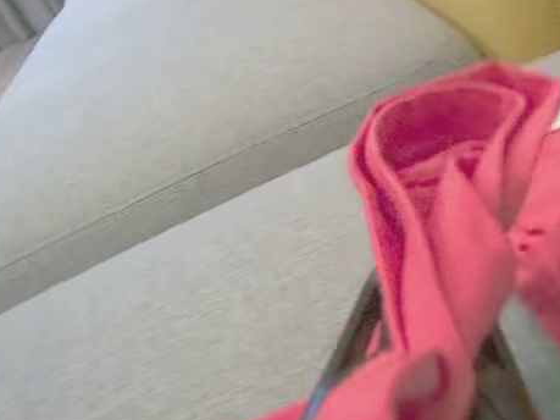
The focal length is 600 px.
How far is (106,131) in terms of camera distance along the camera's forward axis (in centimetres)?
58.0

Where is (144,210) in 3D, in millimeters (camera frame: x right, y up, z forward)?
(-104, -1, 512)

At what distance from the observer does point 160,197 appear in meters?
0.511

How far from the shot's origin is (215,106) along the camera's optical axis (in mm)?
539

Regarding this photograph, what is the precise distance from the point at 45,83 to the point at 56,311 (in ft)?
1.703

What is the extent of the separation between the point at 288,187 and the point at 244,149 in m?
0.163

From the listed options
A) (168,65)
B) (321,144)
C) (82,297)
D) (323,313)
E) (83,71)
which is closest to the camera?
(323,313)

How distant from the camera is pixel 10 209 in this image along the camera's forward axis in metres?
0.554

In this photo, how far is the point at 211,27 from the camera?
27.29 inches

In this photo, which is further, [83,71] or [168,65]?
[83,71]

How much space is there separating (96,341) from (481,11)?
0.422 m

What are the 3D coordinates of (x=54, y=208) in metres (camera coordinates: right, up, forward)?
(-0.178, 0.001, 0.535)

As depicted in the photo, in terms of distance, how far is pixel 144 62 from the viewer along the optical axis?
675 millimetres

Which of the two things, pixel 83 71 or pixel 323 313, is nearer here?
pixel 323 313

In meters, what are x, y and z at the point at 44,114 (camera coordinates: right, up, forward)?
(-0.235, 0.097, 0.684)

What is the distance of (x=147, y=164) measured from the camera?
527 millimetres

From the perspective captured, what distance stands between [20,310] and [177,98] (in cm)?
25.9

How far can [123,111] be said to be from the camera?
0.595 meters

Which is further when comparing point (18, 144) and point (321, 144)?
point (18, 144)

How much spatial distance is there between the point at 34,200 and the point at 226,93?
0.590 feet

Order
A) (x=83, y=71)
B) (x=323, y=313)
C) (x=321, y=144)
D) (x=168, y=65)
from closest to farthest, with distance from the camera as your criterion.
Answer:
1. (x=323, y=313)
2. (x=321, y=144)
3. (x=168, y=65)
4. (x=83, y=71)

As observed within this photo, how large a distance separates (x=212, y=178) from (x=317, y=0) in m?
0.267

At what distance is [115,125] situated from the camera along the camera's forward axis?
58.2cm
